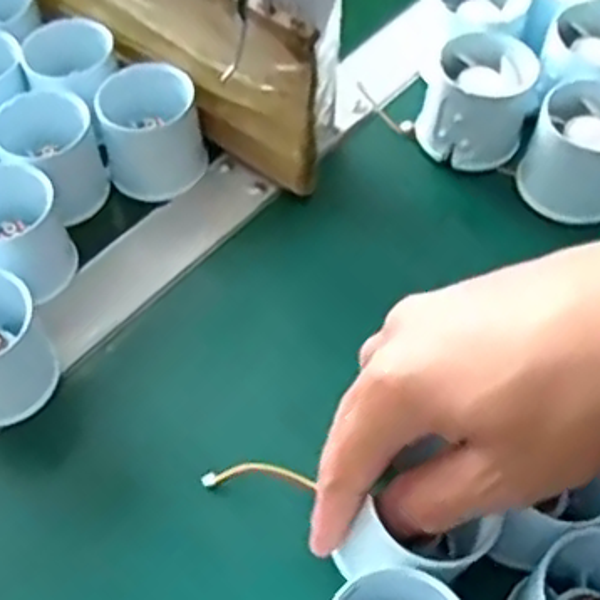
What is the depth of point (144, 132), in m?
0.48
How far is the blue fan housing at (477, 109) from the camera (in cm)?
49.9
